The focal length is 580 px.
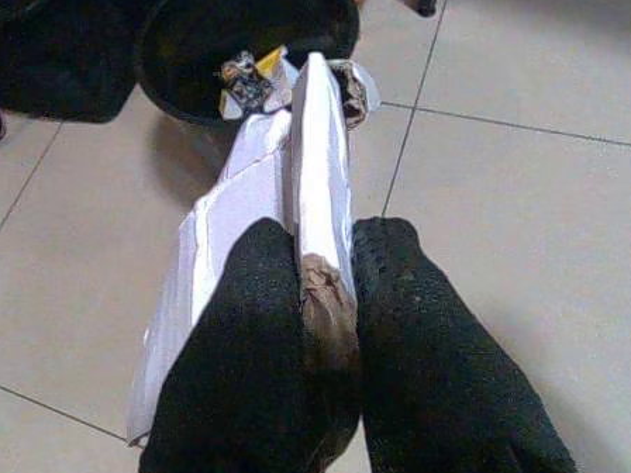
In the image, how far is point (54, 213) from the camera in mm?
851

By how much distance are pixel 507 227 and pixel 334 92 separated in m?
0.699

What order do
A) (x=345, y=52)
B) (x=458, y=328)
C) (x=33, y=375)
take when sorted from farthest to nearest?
(x=33, y=375) → (x=345, y=52) → (x=458, y=328)

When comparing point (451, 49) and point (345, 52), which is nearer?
point (345, 52)

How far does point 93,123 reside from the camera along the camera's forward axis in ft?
2.983

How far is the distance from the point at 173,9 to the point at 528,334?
0.576 m

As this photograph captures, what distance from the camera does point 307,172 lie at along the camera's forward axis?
86 mm

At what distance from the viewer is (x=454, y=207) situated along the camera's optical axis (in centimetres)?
79.2

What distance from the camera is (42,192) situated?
86.8 cm

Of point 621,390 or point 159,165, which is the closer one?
point 621,390

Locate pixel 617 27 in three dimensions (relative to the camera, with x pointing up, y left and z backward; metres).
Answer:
(0.319, -0.457, -0.884)

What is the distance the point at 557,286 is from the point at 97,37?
71.7 cm

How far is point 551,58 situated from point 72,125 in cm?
76.0

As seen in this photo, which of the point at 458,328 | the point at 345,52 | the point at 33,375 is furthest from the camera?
the point at 33,375

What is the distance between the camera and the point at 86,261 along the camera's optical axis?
32.09 inches

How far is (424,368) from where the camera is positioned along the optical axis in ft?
0.209

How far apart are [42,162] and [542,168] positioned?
75.3 centimetres

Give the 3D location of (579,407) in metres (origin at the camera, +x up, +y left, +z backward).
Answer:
(-0.189, -0.292, -0.674)

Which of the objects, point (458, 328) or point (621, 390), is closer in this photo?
point (458, 328)

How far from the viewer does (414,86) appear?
876 millimetres

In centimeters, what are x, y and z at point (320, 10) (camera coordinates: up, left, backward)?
(27.9, -0.6, -69.1)

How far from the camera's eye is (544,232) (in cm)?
76.3

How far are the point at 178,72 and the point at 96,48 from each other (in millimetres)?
200
